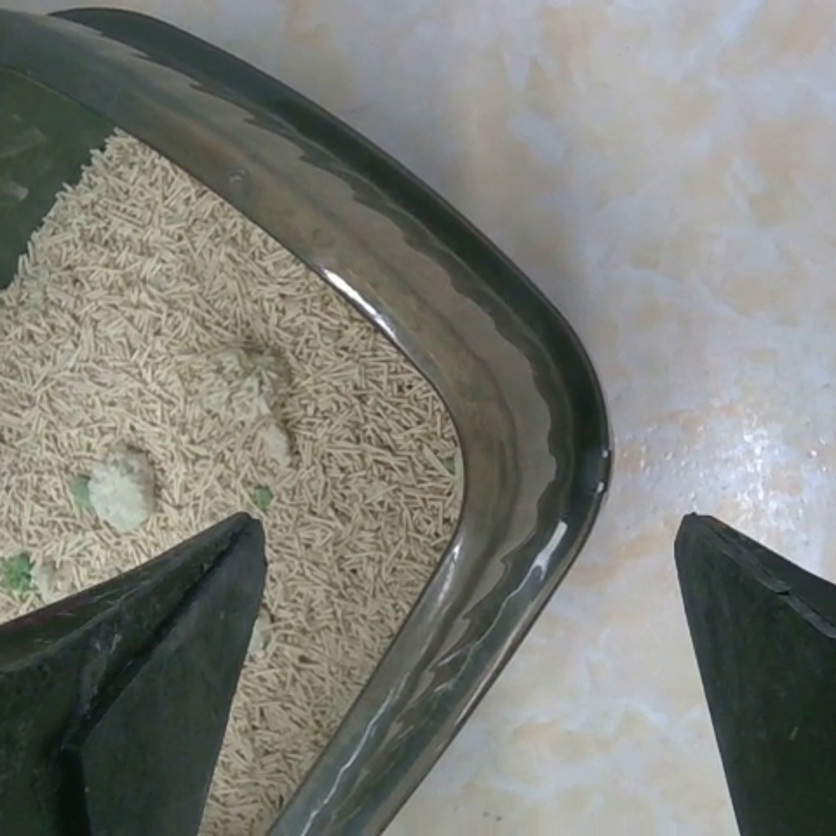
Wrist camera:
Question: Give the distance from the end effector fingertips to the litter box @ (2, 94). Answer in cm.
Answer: 23.5 cm

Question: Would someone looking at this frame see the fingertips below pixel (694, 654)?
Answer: no

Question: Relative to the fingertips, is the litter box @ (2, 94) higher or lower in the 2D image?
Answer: higher

